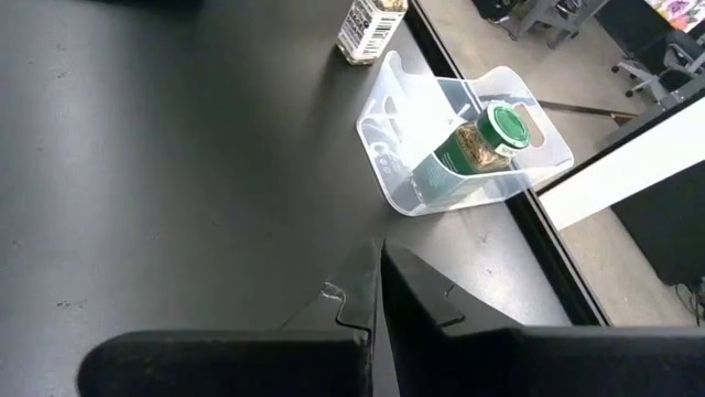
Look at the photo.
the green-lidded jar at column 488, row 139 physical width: 4 cm
